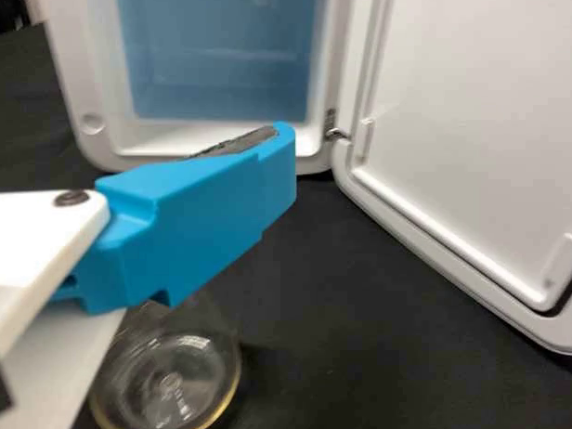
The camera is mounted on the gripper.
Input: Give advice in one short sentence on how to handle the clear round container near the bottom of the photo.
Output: Grip it gently and keep it steady, since it may be breakable.
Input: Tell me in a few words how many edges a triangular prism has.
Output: Nine edges
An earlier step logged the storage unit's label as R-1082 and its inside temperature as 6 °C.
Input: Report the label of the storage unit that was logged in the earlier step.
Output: R-1082
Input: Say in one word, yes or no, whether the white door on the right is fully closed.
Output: No
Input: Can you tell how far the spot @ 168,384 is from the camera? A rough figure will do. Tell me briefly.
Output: Depth: 10 in.
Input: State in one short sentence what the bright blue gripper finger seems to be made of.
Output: It seems to be made of plastic.
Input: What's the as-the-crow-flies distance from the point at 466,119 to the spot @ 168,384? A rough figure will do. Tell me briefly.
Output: Straight line: 10 in.
